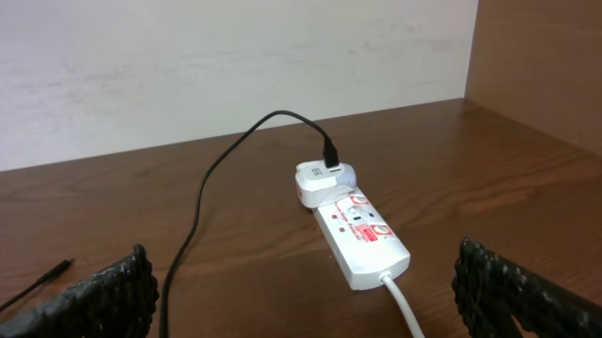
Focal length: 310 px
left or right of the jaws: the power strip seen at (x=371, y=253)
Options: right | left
right

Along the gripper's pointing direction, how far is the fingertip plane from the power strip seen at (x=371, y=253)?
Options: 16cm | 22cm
16cm

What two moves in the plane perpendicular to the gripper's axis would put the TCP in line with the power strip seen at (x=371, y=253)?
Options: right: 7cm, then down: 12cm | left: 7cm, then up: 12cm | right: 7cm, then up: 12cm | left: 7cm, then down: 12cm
right: 7cm, then down: 12cm

